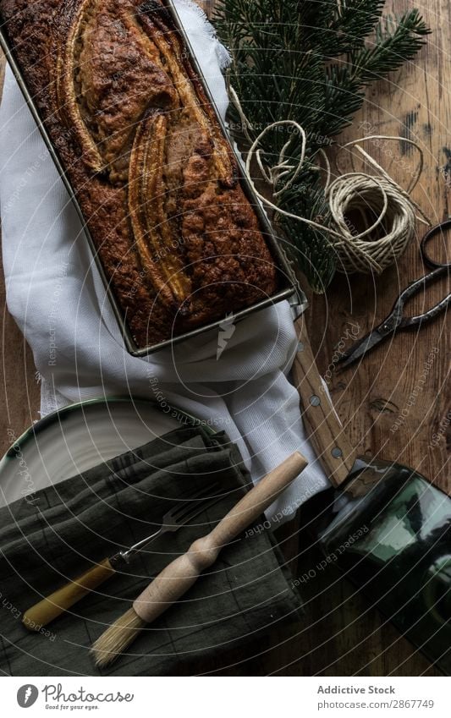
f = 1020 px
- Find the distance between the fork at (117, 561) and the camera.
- 72.2 centimeters
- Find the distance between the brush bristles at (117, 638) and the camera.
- 71.4 centimeters
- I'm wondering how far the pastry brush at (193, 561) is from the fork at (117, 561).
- 5.5 centimeters
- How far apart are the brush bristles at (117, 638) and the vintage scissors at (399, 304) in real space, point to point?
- 32.7 centimeters
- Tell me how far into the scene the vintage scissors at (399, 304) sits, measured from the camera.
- 78.8 centimeters
